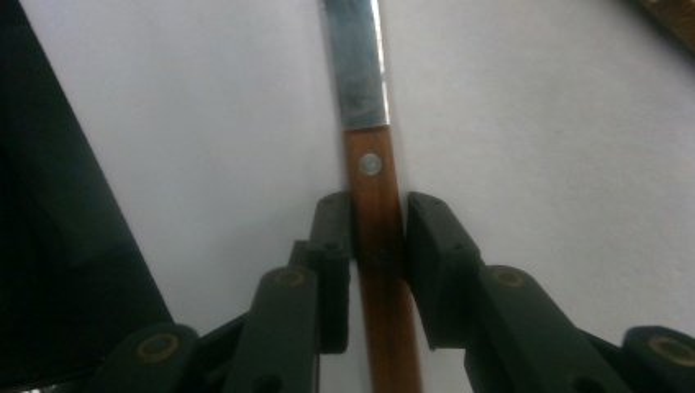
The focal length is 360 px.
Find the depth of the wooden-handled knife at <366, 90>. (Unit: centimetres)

10 centimetres.

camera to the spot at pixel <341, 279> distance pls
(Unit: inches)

3 inches.

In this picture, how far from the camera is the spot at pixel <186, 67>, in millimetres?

102 millimetres.

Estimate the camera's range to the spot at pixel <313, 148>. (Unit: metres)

0.11 metres.

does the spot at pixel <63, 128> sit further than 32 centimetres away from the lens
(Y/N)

N.

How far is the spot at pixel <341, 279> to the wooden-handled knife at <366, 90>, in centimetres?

6 centimetres.

